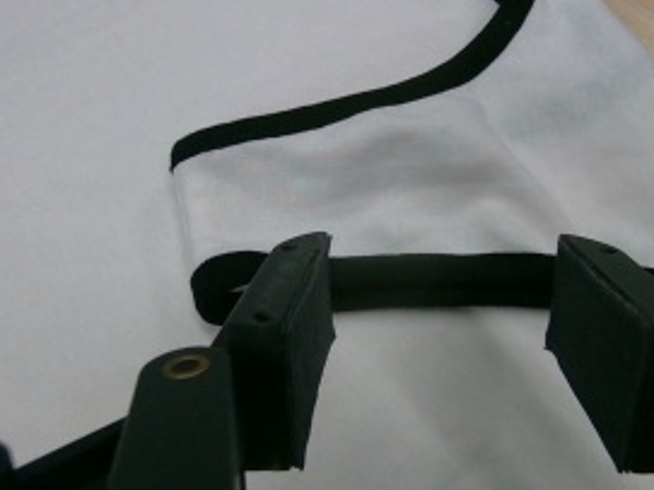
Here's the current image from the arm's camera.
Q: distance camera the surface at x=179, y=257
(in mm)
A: about 145 mm
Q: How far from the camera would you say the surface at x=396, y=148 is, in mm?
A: about 154 mm
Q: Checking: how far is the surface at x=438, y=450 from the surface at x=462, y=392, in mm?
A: about 15 mm
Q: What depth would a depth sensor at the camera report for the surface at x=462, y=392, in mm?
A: about 125 mm
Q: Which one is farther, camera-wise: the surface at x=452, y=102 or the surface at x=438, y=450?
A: the surface at x=452, y=102
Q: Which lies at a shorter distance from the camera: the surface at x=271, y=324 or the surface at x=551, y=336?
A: the surface at x=271, y=324
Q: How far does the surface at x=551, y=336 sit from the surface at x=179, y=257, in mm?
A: about 97 mm
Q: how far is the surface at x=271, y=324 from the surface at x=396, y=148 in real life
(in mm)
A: about 95 mm
